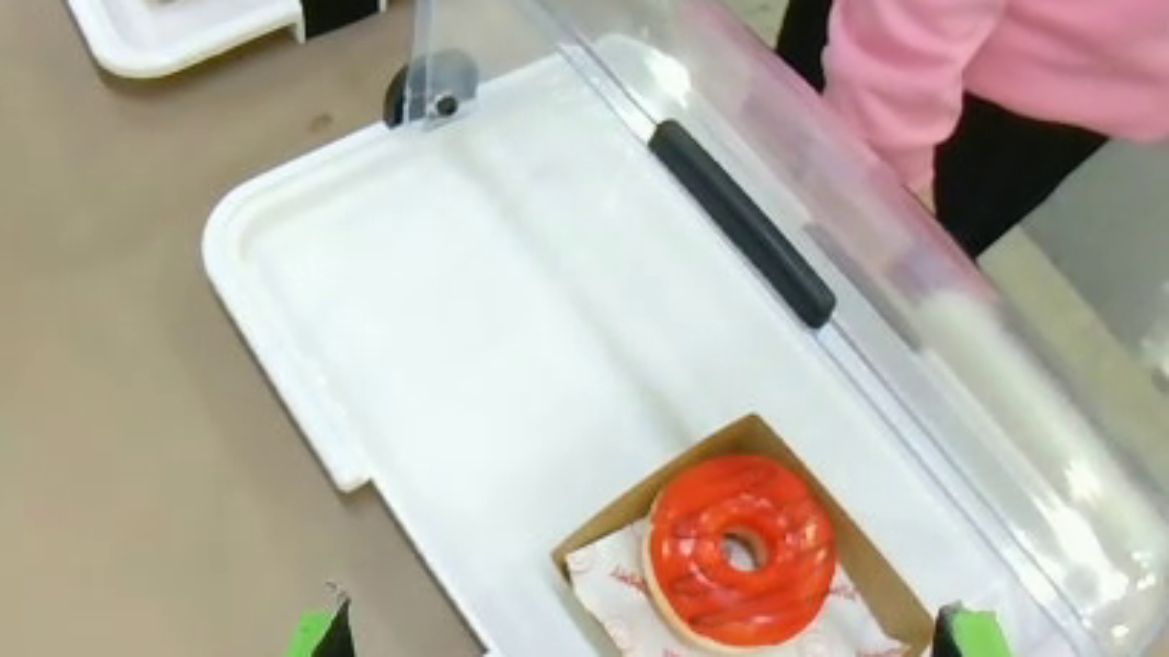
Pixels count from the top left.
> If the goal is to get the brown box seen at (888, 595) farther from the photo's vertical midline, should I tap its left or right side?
left
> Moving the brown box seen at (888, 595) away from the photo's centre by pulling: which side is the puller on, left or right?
right
